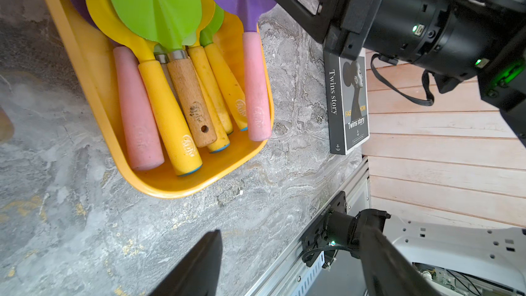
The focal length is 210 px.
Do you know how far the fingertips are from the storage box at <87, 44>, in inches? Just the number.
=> 8.5
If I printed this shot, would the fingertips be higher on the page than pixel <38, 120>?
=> no
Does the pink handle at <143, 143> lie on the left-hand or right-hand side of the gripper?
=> left
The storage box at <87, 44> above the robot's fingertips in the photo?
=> yes
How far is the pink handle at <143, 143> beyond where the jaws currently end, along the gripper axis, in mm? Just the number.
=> 84
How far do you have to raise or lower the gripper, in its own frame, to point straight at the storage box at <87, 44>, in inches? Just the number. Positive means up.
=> 2.4
